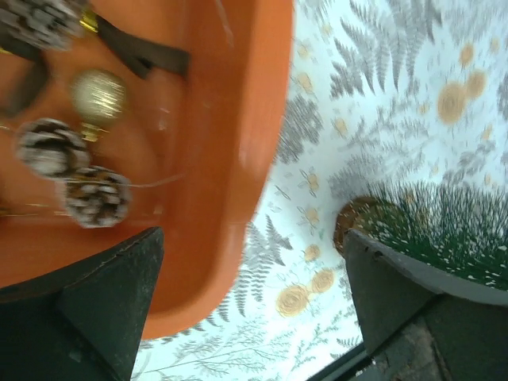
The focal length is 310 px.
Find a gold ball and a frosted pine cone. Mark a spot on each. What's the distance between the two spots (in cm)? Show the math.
Gold ball: pixel (99, 93), depth ~ 19.9 cm
Frosted pine cone: pixel (98, 198), depth ~ 20.7 cm
Offset in the image plane ~ 6.8 cm
Depth offset = 20.7 - 19.9 = 0.8 cm
Straight-line distance = sqrt(offset in the image plane**2 + depth offset**2) = sqrt(6.8**2 + 0.8**2) = 6.8 cm
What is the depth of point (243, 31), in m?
0.163
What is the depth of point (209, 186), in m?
0.192
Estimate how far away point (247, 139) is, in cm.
16.3
